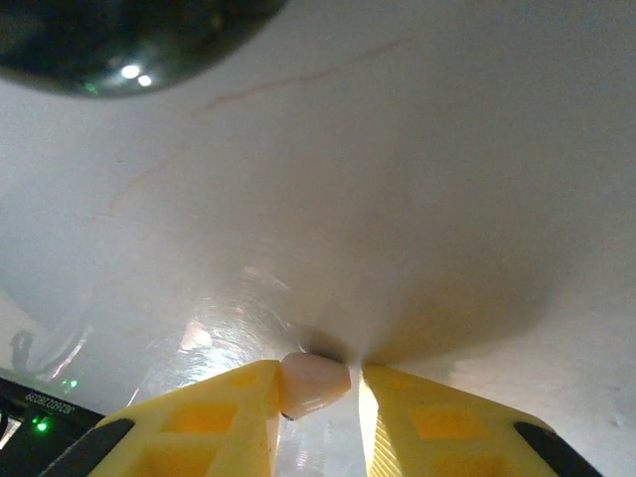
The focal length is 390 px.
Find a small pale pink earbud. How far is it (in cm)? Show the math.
Position in the image: (315, 383)
Edges: (280, 386), (351, 386)
Size in the image = 351 - 280 = 71 px
Actual size ≈ 1.5 cm
Depth = focal length × actual size / size in the image = 390 × 1.5 / 71 = 8.2 cm
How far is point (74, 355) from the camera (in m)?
0.17
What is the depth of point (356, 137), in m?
0.04
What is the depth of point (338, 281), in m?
0.07
